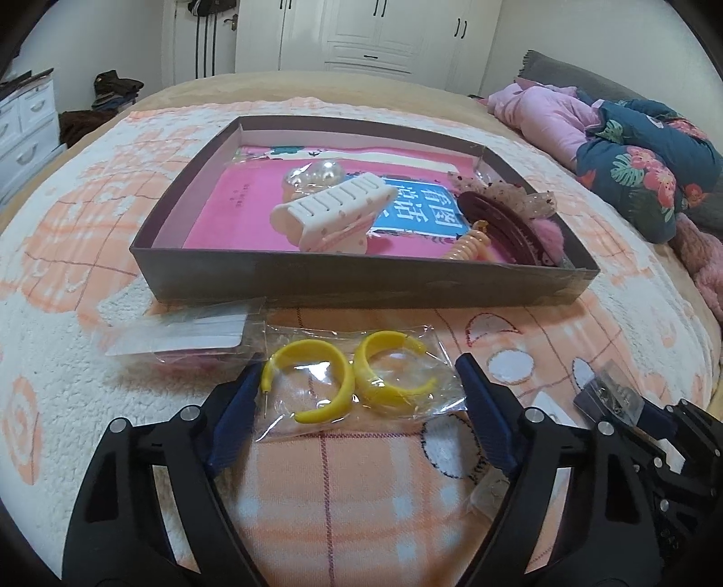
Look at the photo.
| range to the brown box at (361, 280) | 12.7 cm |
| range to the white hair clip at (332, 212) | 13.4 cm |
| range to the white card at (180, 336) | 9.8 cm |
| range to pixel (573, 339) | 15.1 cm |
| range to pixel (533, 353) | 14.1 cm |
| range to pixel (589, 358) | 14.0 cm |
